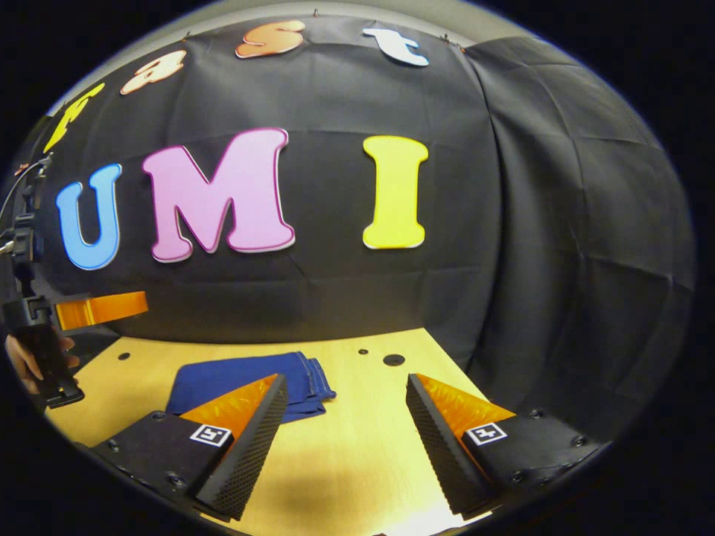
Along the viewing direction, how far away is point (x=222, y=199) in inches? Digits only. 16
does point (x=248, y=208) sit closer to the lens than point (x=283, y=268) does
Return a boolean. True
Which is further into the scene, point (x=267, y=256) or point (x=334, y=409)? point (x=267, y=256)
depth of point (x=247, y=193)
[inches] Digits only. 17
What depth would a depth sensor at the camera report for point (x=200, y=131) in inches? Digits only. 14
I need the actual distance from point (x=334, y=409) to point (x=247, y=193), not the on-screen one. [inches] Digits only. 20
